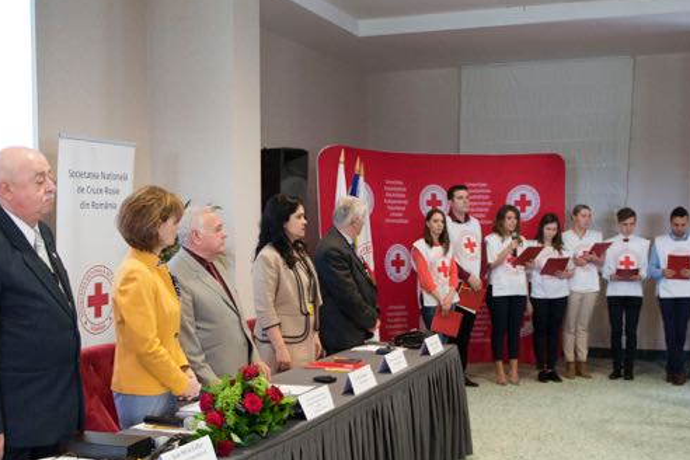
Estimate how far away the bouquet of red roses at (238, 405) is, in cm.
261.9
